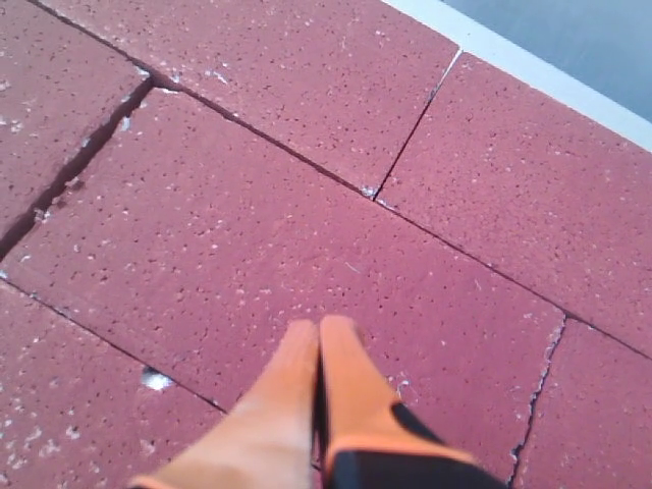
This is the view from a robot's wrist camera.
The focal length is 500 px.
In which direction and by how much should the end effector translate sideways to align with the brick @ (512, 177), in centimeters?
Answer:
right: 10.4 centimeters
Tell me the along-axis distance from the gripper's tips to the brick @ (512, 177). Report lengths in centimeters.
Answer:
16.0 centimeters
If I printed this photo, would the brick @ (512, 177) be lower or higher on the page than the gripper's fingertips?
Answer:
higher
